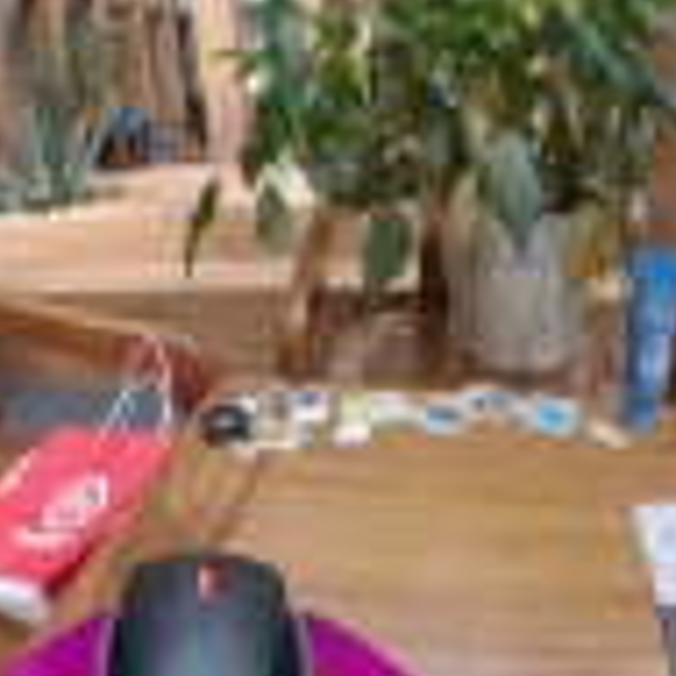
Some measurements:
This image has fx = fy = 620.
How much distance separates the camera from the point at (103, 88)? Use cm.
around 580.8 cm
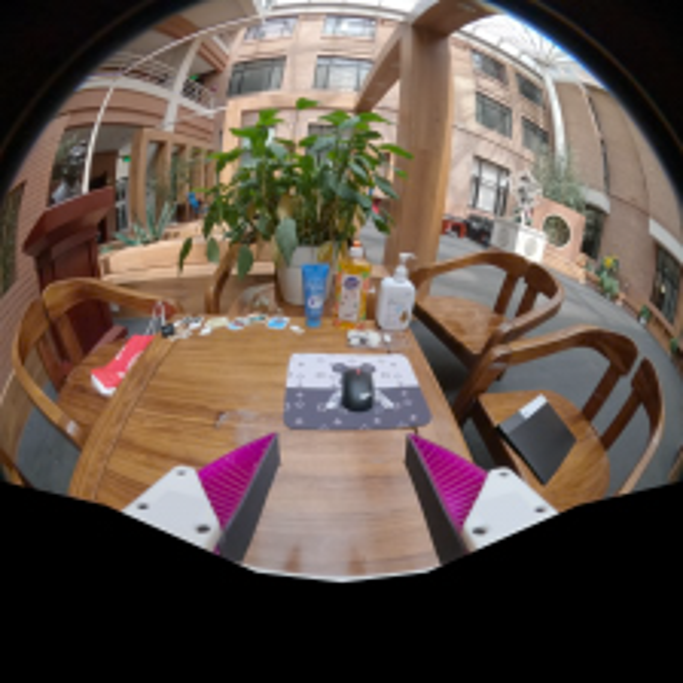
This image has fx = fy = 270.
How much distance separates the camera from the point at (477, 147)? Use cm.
around 482.3 cm
